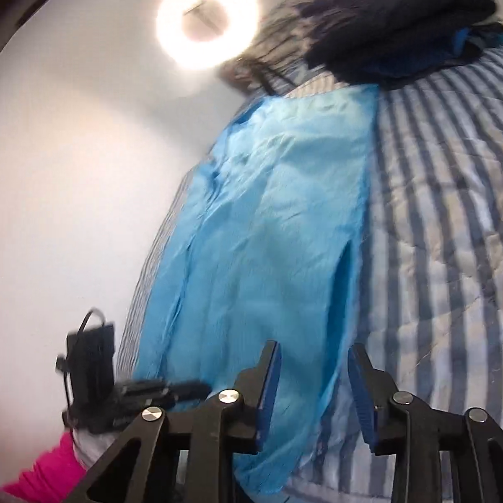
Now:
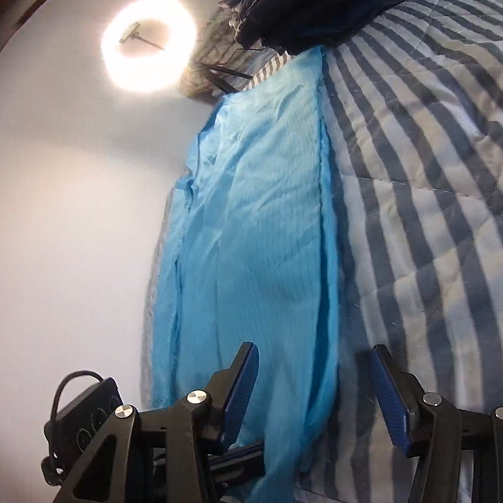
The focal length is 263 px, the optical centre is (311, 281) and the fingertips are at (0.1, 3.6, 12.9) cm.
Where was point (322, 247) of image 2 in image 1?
[345, 278]
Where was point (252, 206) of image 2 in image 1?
[283, 214]
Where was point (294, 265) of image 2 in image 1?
[317, 284]
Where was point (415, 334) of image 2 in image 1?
[407, 366]
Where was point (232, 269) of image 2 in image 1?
[257, 271]
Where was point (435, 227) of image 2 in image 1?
[439, 294]
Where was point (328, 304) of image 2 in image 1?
[342, 328]
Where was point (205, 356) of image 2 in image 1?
[212, 346]
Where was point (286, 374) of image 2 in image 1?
[293, 375]
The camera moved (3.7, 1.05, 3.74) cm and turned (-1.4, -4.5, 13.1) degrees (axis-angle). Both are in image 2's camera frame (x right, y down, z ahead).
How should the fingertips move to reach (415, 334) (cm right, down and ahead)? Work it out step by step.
Match in image 1: (407, 366)
Lens distortion: too large to triangulate
Depth ≈ 11.7 cm
Right of the camera ≈ 4.9 cm
Down from the camera ≈ 2.5 cm
From the fingertips = (right, down, depth) − fingertips = (4.9, 2.5, 11.7) − (0.1, 3.6, 12.9) = (4.8, -1.1, -1.2) cm
If I closed now, would that point be between the fingertips? maybe
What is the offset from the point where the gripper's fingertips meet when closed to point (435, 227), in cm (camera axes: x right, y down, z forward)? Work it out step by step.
Match in image 1: (439, 294)
Lens distortion: too large to triangulate
Depth ≈ 12.0 cm
Right of the camera ≈ 6.2 cm
Down from the camera ≈ -2.7 cm
From the fingertips = (right, down, depth) − fingertips = (6.2, -2.7, 12.0) − (0.1, 3.6, 12.9) = (6.1, -6.3, -0.9) cm
If I closed now, would that point be between the fingertips? no
